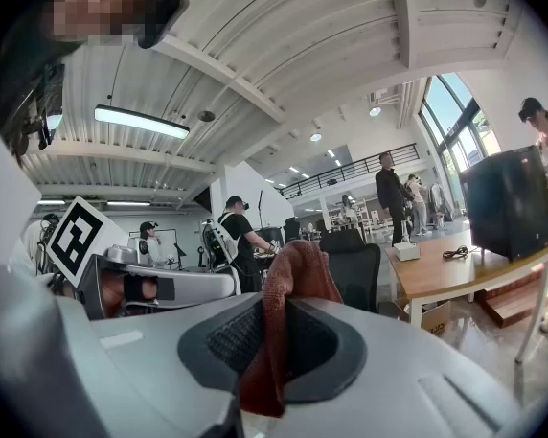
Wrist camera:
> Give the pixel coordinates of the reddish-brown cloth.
297,266
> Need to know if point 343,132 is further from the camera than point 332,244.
yes
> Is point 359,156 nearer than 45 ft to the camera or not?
yes
